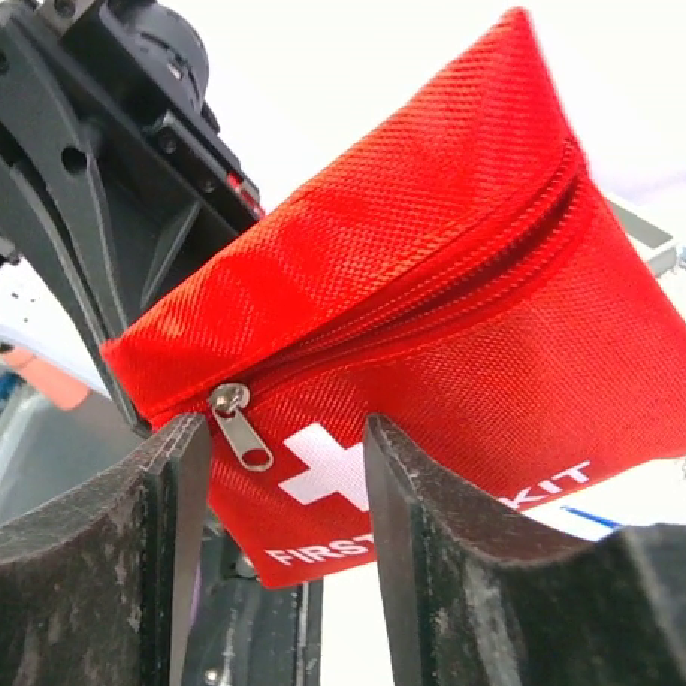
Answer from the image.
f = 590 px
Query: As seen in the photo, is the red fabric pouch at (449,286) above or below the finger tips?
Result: Above
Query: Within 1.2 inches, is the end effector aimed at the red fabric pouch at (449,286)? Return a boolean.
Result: False
